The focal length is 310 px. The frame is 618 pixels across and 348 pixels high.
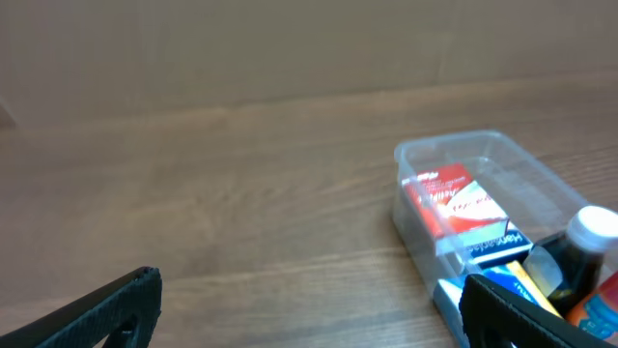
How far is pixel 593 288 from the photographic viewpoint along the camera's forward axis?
0.255 meters

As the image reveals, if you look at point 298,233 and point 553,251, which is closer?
point 553,251

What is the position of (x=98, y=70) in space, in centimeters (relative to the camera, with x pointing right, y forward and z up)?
(-35.8, 52.3, 17.7)

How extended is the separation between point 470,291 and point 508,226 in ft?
0.914

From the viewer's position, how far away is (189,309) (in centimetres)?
30.6

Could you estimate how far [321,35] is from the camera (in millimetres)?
552

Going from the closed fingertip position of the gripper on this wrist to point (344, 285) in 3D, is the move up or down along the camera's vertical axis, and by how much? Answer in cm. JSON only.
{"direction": "down", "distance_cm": 8.0}

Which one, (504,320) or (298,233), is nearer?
(504,320)

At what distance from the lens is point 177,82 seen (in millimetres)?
559

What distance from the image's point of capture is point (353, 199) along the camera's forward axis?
0.411m

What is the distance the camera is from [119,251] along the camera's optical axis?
0.358 meters

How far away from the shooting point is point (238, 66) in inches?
22.06

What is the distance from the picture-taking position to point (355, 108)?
58.3 centimetres

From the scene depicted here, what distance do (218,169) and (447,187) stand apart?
12.17 inches

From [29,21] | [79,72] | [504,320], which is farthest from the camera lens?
[79,72]

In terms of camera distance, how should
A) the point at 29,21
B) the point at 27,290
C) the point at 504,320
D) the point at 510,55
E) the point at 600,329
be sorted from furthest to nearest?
1. the point at 510,55
2. the point at 29,21
3. the point at 27,290
4. the point at 600,329
5. the point at 504,320

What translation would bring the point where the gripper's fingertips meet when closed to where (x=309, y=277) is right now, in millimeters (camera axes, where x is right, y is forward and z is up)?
(0, 234, -74)

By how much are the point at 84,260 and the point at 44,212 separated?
11.7cm

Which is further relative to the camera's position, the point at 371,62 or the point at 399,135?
the point at 371,62

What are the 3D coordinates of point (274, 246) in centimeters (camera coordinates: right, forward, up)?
(-4.1, 35.9, -8.1)

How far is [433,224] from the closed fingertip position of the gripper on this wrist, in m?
0.223

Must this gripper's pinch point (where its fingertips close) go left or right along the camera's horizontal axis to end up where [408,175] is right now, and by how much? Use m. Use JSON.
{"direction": "right", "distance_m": 0.096}

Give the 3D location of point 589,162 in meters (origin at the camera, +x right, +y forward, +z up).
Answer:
(0.411, 0.456, 0.018)

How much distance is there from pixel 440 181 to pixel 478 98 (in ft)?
1.208

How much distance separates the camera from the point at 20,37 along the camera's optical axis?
47.4 centimetres

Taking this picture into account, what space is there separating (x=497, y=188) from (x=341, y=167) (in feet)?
0.655

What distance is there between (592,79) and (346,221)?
0.666 meters
